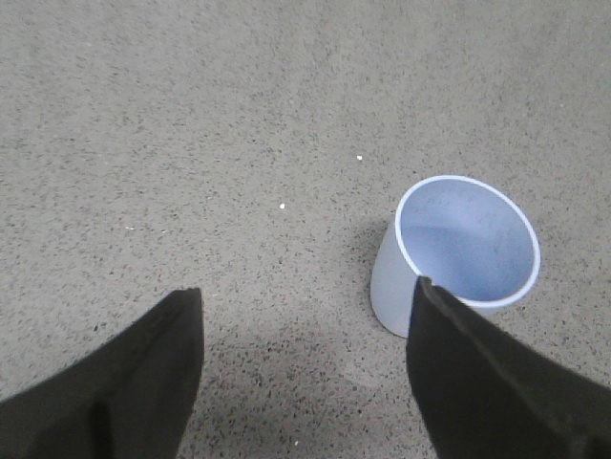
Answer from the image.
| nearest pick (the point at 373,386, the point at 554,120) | the point at 373,386 |
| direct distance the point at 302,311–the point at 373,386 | 7 centimeters |
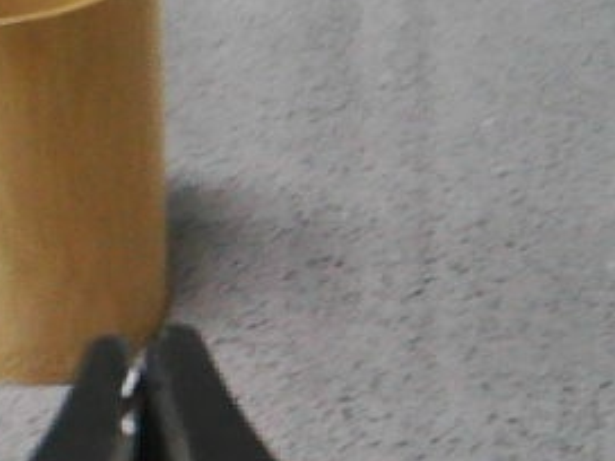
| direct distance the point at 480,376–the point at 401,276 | 5 centimeters |
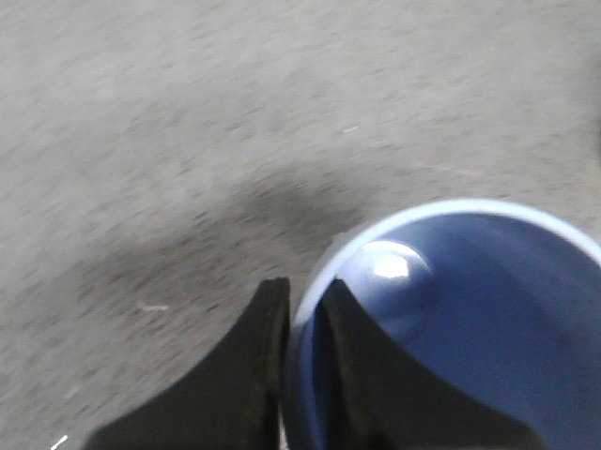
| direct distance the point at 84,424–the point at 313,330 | 14 centimeters |
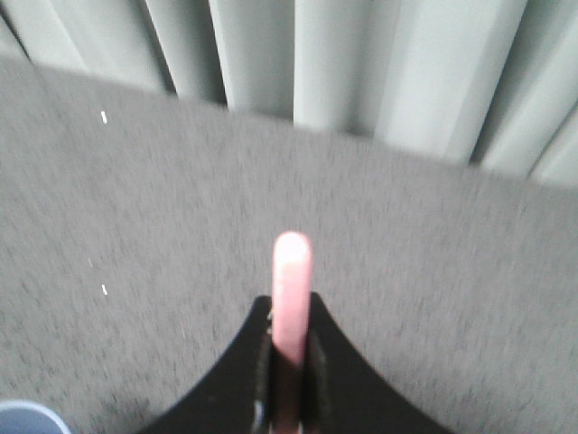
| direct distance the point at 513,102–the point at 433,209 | 11 centimeters |
